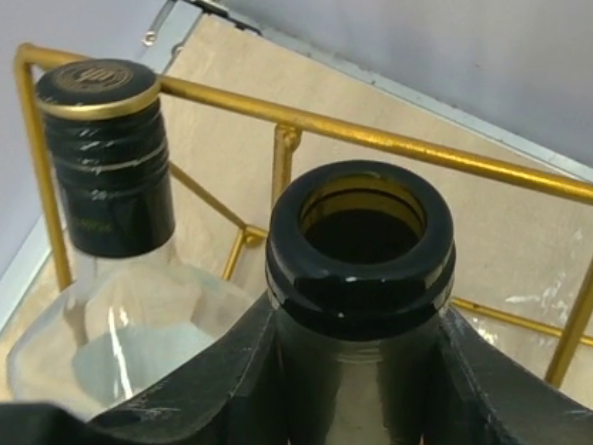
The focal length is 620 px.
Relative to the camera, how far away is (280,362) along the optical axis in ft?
0.37

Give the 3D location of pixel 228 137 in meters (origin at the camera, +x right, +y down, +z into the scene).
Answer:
(-0.042, -0.053, 0.399)

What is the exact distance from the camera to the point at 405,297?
0.10m

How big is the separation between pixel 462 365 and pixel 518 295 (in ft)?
0.83

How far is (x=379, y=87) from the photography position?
1.326ft

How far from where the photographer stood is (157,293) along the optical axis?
0.593 ft

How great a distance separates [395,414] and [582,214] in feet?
0.87

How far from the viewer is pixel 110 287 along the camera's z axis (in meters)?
0.18

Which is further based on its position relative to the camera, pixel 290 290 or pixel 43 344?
pixel 43 344

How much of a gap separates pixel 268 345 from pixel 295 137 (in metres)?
0.07

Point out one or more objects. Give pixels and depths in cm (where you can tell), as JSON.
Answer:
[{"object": "wine rack", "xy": [546, 180]}, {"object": "capped clear bottle", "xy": [104, 163]}, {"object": "wine bottle", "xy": [361, 234], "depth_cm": 11.5}]

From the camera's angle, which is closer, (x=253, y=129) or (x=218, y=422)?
(x=218, y=422)

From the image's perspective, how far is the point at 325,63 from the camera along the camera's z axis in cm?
41.0

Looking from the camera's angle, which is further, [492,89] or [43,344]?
[492,89]

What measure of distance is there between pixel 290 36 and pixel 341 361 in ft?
1.17

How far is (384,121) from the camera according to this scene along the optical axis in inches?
14.81

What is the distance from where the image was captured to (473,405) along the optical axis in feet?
0.27

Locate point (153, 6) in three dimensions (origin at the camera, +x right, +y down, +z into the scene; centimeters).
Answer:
(-9.8, -15.0, 44.3)
